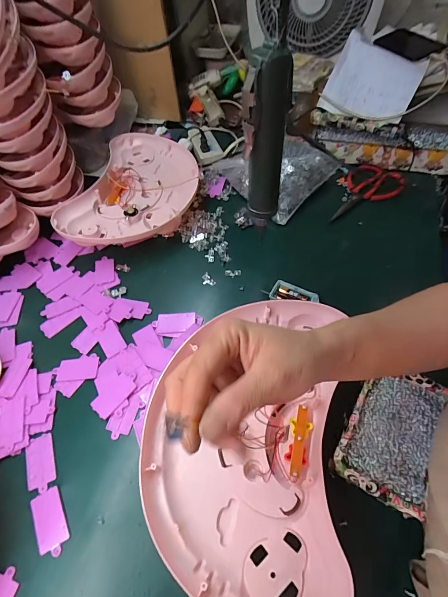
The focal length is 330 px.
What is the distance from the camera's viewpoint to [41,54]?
0.603 m

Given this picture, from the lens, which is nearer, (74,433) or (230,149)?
(74,433)

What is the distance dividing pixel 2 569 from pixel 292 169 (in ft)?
2.415

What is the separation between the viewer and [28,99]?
0.558m

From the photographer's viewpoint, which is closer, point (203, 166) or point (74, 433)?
point (74, 433)

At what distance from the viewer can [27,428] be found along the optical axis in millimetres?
444

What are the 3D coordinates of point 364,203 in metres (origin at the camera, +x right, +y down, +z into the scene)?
(0.273, -0.184, 0.649)

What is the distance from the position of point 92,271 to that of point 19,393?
23.4 cm

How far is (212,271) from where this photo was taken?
587mm

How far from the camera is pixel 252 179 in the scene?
0.409 metres

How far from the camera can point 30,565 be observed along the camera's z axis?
365mm

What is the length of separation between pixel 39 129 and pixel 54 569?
2.132 feet

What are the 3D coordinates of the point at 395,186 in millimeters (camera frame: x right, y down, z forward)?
(341, -224, 663)

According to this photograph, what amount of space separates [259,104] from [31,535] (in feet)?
1.748

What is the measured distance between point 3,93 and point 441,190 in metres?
0.805

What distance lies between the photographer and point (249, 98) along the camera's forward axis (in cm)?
33.5

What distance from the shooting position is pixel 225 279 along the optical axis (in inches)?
22.67

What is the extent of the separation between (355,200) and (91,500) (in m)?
0.653

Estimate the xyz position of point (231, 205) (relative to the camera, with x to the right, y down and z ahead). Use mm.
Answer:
(15, -194, 694)

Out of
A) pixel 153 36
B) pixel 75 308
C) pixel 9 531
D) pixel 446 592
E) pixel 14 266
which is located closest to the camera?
pixel 446 592

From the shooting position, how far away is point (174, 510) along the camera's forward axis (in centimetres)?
33.8

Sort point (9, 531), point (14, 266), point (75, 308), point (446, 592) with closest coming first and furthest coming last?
point (446, 592) → point (9, 531) → point (75, 308) → point (14, 266)

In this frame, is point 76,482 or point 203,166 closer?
point 76,482
